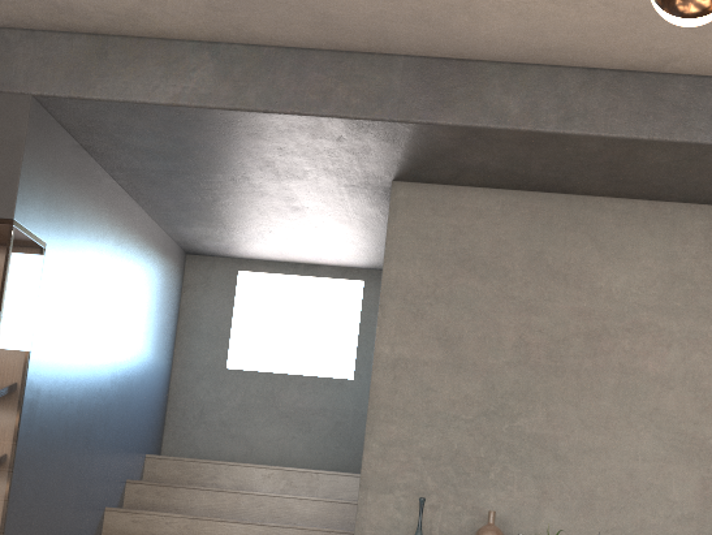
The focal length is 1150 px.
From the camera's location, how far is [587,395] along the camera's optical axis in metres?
5.36

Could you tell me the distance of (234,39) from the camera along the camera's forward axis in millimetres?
5219

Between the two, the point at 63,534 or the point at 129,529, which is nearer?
the point at 63,534

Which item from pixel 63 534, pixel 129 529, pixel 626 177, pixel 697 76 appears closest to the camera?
pixel 697 76

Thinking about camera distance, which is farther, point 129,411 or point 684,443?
point 129,411

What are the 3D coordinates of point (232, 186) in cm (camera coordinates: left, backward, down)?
(64, -618, -41)

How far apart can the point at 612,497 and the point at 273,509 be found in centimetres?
213

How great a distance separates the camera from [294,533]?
20.2ft

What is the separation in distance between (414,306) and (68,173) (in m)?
1.75

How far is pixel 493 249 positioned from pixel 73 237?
80.4 inches

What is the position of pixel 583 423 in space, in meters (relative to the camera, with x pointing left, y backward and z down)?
(-1.07, -5.32, 0.73)

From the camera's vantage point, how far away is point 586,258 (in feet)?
18.2

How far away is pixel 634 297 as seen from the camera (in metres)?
5.46

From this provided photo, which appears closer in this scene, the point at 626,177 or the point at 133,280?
the point at 626,177

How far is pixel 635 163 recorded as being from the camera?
16.9ft

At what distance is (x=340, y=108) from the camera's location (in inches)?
201

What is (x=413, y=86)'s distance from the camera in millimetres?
5085

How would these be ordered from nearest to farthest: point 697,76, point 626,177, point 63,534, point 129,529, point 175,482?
point 697,76
point 626,177
point 63,534
point 129,529
point 175,482

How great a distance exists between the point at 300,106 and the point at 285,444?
107 inches

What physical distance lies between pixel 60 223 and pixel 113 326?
90 cm

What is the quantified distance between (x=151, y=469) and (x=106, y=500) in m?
0.61

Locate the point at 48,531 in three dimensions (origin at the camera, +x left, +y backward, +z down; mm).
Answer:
(1497, -5616, 1286)

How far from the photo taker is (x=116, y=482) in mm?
6502
